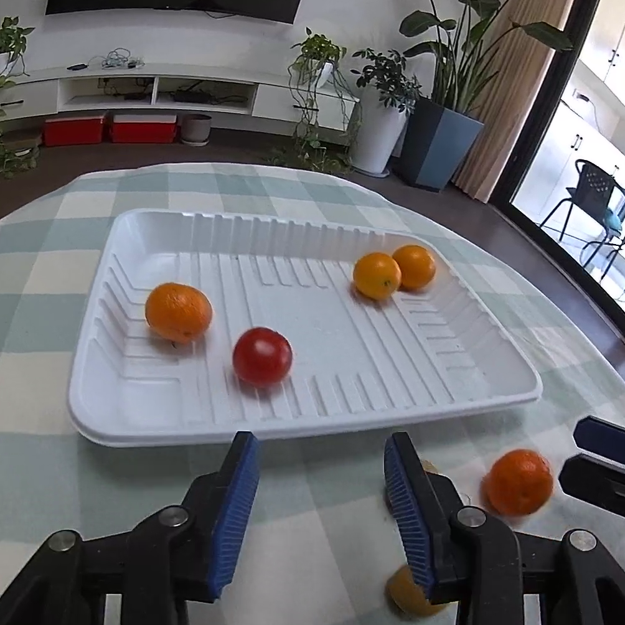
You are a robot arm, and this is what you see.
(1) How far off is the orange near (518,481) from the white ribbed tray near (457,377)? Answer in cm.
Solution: 9.2 cm
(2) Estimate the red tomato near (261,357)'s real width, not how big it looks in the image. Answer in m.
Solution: 0.030 m
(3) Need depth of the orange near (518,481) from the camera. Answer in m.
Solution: 0.166 m
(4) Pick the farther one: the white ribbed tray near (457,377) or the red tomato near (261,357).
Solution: the white ribbed tray
